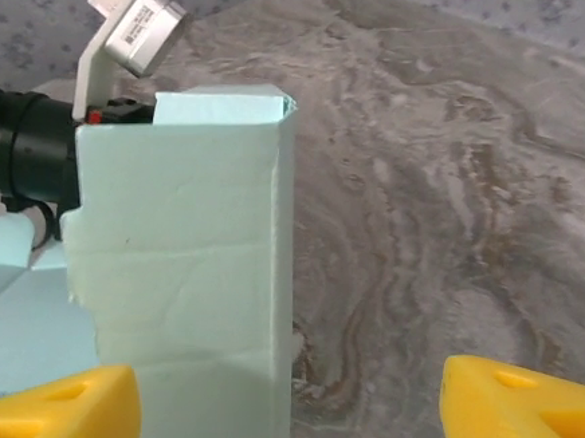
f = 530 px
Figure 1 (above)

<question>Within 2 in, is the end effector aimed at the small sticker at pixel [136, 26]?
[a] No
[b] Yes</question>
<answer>a</answer>
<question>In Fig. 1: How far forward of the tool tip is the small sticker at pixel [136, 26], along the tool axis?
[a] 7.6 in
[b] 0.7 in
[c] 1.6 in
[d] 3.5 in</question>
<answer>a</answer>
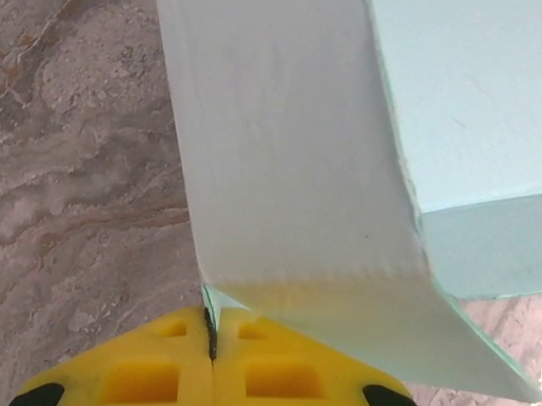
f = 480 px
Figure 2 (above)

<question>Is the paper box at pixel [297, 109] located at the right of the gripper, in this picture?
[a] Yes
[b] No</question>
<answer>a</answer>
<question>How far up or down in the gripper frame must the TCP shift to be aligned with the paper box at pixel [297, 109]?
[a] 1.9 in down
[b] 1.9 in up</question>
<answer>b</answer>
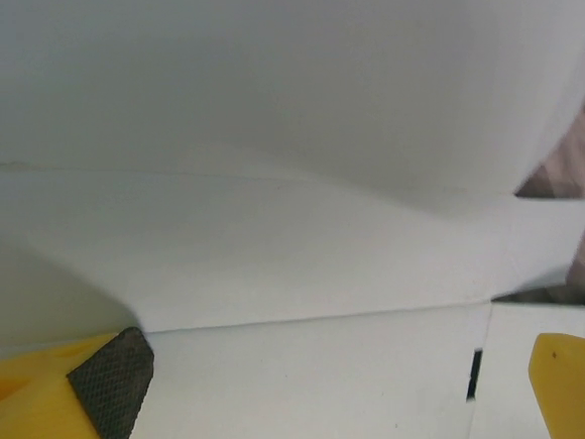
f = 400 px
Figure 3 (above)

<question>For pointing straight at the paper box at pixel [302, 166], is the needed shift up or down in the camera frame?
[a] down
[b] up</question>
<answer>b</answer>
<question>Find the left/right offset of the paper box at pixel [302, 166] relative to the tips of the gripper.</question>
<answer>0.3 in to the left</answer>
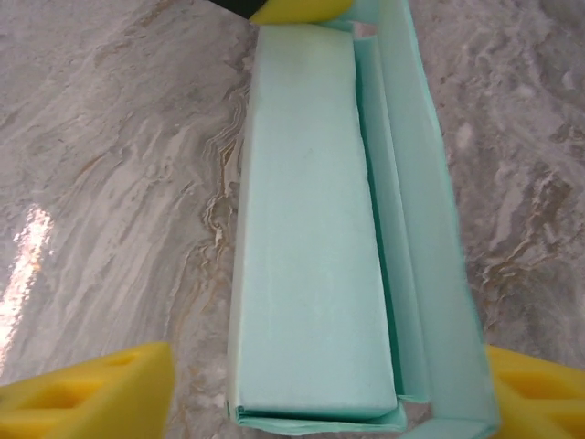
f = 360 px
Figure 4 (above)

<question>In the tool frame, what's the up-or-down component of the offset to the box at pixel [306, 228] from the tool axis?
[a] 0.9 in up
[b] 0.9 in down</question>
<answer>a</answer>
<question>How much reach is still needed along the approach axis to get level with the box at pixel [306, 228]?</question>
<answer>1.1 in</answer>
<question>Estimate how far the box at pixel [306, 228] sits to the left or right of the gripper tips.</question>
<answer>0.1 in to the right</answer>
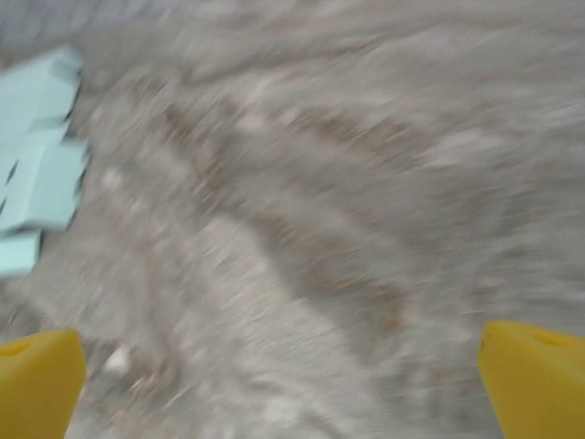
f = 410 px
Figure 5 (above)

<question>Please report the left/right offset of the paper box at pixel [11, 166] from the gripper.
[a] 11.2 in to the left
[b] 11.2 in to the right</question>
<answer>a</answer>
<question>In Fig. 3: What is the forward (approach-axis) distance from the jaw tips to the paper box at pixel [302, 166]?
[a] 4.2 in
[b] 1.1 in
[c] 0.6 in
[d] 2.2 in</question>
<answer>b</answer>
